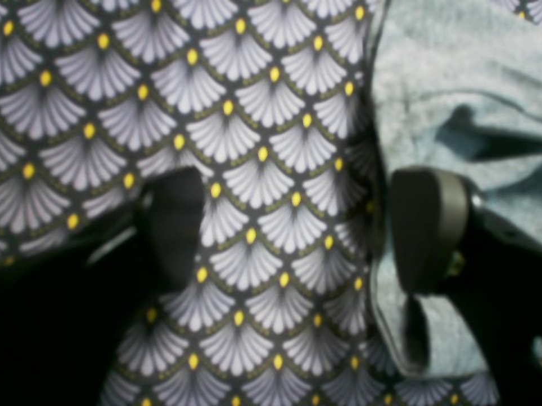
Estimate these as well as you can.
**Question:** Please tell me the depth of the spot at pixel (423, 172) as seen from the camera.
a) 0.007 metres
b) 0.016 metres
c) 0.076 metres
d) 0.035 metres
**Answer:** c)

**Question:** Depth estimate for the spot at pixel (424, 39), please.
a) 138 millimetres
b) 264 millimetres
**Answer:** a)

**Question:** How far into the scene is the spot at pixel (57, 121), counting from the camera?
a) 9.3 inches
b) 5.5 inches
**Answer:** b)

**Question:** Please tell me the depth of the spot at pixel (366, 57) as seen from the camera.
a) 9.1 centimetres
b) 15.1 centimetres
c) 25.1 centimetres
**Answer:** b)

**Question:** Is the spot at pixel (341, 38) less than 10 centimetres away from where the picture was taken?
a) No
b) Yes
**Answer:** a)

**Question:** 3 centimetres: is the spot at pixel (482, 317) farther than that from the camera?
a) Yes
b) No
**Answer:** a)

